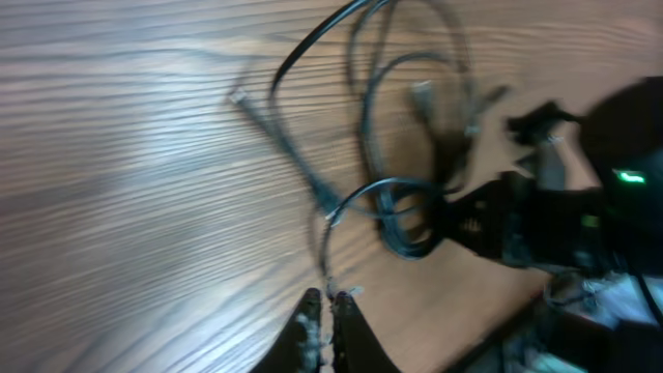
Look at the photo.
Question: Identify the one closer to the camera: the spot at (539, 258) or the spot at (455, 281).
Answer: The spot at (539, 258).

Question: What's the z-distance of the spot at (194, 27) from the camera in centimetres? A rough figure will do.
Answer: 21 cm.

Question: what depth is the spot at (80, 298) at
I need it in centimetres. A rough figure will do.
Answer: 19 cm.

Question: Between the spot at (539, 258) and the spot at (455, 281), what's the distance in centimetres? A rough figure will do.
Answer: 15 cm.

Question: Camera distance of the spot at (374, 140) in centimetres? A rough figure will do.
Answer: 30 cm.

